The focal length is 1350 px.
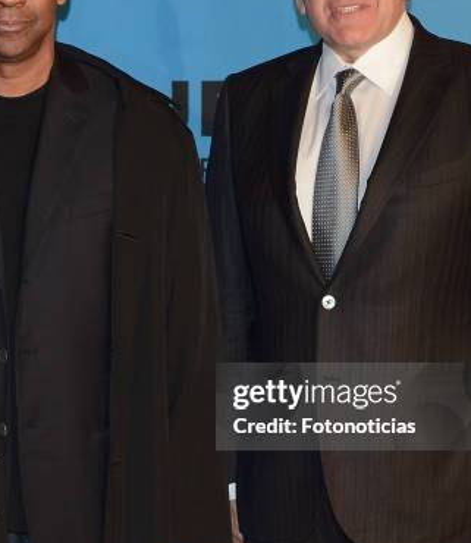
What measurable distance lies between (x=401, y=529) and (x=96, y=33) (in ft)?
5.43

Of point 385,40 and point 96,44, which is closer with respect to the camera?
point 385,40

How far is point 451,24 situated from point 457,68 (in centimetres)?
94

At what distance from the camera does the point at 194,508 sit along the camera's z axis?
2815 mm

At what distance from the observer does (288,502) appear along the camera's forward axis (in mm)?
2815

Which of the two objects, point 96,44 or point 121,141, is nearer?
point 121,141

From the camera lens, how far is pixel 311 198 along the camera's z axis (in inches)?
110

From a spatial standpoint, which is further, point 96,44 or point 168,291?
point 96,44

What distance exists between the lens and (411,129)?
108 inches

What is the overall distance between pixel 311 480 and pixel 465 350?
16.4 inches

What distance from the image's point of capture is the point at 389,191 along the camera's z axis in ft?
8.88

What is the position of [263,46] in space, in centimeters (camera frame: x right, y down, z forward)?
(8, -62, 369)

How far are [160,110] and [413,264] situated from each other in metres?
0.64

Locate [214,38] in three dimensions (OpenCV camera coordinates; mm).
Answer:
(-56, -637, 3685)

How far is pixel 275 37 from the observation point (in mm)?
3694

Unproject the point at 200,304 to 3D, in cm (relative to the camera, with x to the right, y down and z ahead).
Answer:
(-7, 7, 283)

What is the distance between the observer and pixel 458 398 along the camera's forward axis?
9.16 feet

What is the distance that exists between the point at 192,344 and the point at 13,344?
39 cm

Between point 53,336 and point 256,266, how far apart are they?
0.48 meters

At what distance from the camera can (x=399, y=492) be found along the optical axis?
2.78 m

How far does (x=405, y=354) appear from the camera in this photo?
2.75 metres
